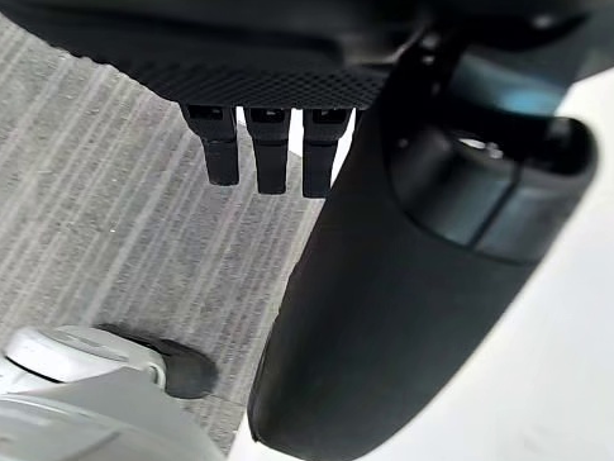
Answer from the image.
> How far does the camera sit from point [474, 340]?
2.6 inches
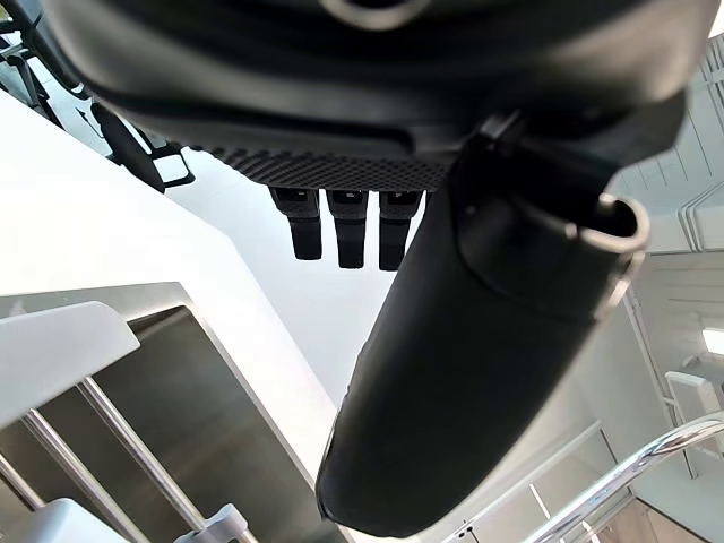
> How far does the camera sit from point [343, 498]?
3.2 inches
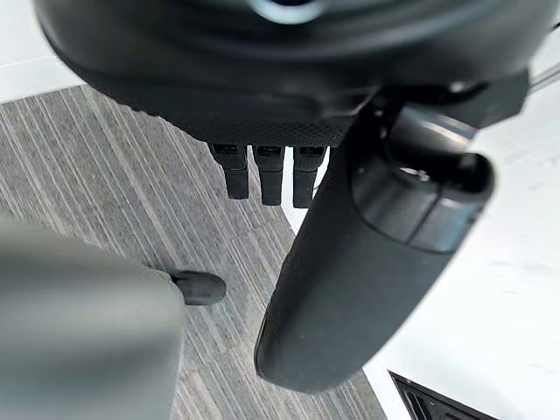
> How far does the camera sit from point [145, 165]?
22.9 inches
